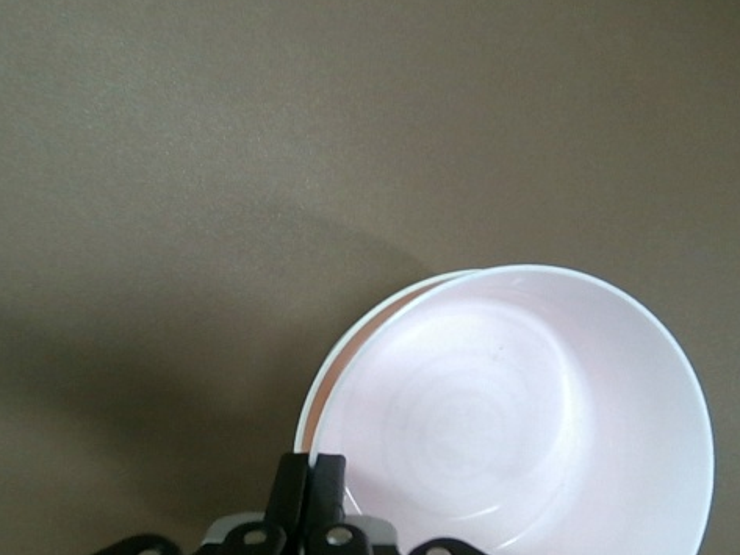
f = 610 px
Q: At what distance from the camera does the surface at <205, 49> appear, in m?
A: ~0.208 metres
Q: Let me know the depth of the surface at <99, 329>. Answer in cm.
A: ~20.5 centimetres
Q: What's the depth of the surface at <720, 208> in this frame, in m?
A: ~0.268 metres
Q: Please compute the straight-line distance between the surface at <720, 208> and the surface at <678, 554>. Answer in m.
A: ~0.158 metres
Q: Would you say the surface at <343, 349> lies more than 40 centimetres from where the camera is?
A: No
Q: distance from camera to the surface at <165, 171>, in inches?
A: ~8.2 inches
